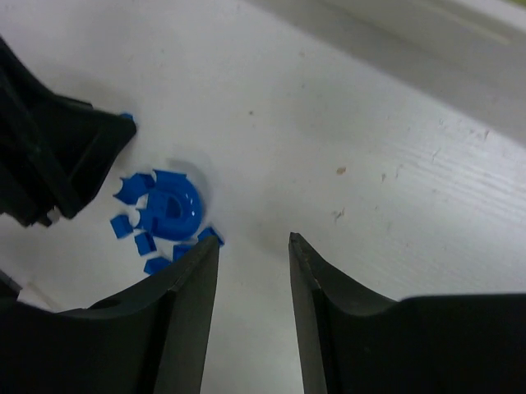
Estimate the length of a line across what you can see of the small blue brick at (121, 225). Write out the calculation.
Real size ≈ 1.7 cm
Edge pixels: (117, 216), (126, 236)
Size in the image = √((126 - 117)² + (236 - 216)²) = 22 px
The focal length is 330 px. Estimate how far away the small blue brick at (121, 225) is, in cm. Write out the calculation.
Distance from the camera = focal length · real size / size in the image = 330 · 1.7 / 22 = 25.5 cm
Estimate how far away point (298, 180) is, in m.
0.205
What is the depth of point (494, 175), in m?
0.172
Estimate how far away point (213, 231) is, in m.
0.220
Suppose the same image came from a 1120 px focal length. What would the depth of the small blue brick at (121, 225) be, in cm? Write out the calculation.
Distance from the camera = focal length · real size / size in the image = 1120 · 1.7 / 22 = 86.5 cm
